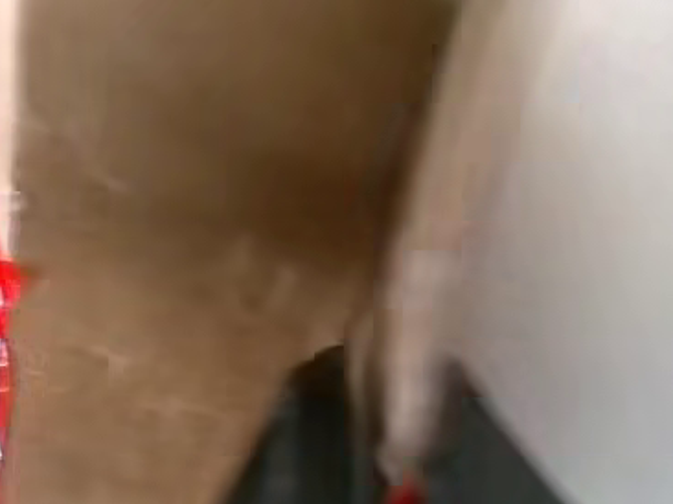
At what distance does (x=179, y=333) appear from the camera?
92 millimetres

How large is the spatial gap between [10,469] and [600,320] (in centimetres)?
7.8

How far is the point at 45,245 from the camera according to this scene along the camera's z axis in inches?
3.13

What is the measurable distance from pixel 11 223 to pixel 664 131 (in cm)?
7.6

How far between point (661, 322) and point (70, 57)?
73mm

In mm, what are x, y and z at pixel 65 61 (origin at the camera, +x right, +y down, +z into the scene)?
(-26, -18, 72)

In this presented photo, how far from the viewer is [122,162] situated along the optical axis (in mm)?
78

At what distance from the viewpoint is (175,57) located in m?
0.075

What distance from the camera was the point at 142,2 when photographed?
2.84 inches

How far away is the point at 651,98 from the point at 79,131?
0.219 ft

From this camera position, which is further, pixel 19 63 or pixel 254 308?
pixel 254 308

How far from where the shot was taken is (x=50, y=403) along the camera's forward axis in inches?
3.50

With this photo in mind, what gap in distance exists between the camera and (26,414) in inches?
3.44

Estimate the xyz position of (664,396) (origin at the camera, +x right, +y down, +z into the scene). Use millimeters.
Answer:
(40, 18, 88)

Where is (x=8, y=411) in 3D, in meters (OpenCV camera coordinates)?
(-0.039, 0.019, 0.086)

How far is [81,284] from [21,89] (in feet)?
0.078

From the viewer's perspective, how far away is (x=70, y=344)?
87 millimetres

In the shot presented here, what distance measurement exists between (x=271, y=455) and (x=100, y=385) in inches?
1.36

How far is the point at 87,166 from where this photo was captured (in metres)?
0.077
